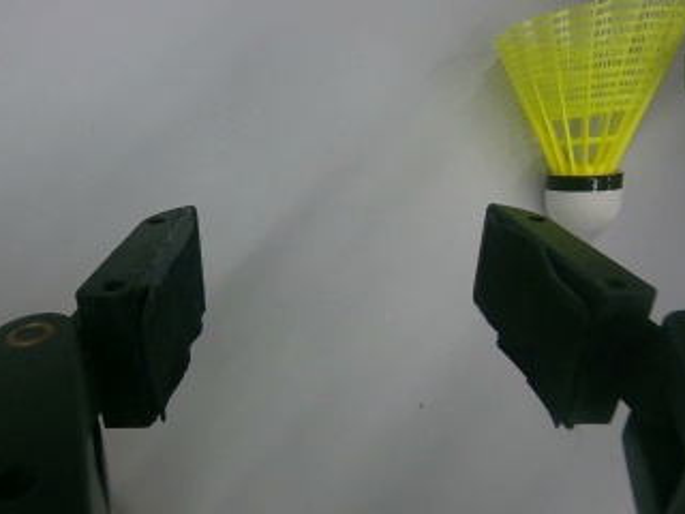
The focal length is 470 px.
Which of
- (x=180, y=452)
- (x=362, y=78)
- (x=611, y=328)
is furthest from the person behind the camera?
(x=362, y=78)

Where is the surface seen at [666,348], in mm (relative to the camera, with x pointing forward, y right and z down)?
(70, 47, 13)

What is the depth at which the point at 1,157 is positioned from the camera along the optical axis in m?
0.175

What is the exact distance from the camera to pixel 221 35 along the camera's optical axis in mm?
192

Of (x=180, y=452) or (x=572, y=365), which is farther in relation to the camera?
(x=180, y=452)

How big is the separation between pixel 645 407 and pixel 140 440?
0.167 meters

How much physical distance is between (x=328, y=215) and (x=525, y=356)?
11.4 centimetres

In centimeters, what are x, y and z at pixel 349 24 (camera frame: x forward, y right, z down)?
(20.1, 0.3, -10.1)

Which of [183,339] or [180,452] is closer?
[183,339]

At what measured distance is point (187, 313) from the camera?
0.311ft

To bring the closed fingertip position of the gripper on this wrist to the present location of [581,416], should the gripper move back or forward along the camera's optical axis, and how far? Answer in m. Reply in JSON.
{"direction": "back", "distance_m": 0.026}

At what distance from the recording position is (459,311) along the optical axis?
19.7cm

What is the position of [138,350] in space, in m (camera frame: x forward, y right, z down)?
(0.073, -0.033, 0.015)

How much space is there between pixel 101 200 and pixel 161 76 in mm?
57

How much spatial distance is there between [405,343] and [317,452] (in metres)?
0.056

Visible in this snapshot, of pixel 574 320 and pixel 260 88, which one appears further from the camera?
pixel 260 88

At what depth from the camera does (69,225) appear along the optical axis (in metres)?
0.176

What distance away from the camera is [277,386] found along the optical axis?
18.3 cm

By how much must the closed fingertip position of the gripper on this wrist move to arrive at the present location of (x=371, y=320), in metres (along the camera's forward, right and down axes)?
(0.083, 0.015, 0.030)

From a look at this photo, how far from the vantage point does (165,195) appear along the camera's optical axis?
18.3 centimetres

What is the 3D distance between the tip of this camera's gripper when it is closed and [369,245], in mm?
87

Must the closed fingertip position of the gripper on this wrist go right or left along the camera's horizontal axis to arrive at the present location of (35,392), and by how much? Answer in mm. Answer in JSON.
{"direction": "left", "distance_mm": 37}

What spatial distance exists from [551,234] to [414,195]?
0.353 feet

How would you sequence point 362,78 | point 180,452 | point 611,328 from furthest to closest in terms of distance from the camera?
point 362,78 → point 180,452 → point 611,328

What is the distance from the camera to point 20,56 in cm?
17.9

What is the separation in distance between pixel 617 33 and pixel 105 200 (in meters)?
0.192

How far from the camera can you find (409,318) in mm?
194
